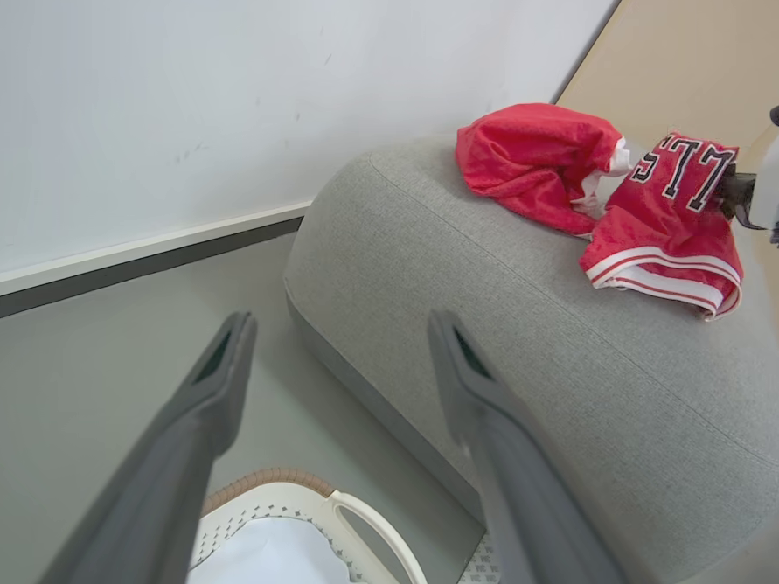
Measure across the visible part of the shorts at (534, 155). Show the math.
Real size ~ 15.4 cm
Edge pixels: (466, 127), (597, 182)
Apparent size = sqrt((597 - 466)**2 + (182 - 127)**2) = 142 px
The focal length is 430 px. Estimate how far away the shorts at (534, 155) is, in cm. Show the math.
Distance = focal length * real size / apparent size = 430 * 15.4 / 142 = 46.6 cm
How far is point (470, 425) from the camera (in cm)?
8.0
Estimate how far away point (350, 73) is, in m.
0.726
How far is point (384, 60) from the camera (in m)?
0.764
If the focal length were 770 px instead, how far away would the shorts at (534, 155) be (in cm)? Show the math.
Distance = focal length * real size / apparent size = 770 * 15.4 / 142 = 83.5 cm
